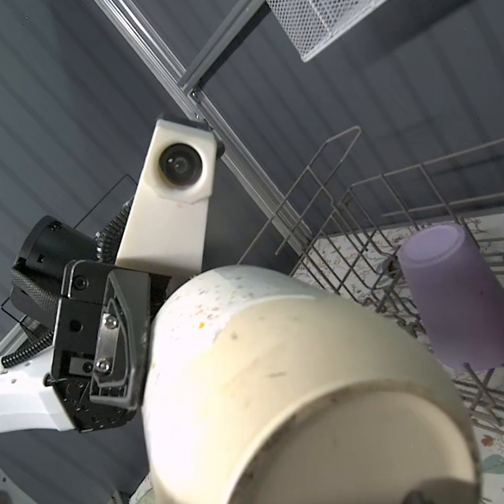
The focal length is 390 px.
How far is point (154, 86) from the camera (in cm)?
87.1
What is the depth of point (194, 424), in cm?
9.0
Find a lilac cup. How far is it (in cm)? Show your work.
Location: (468, 313)
Edges: (431, 226), (490, 368)
Size in the image = sqrt((490 - 431)^2 + (368 - 226)^2) = 154 px
Real size ≈ 14.5 cm
Depth = focal length * real size / size in the image = 390 * 14.5 / 154 = 36.7 cm
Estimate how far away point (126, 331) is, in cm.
16.2
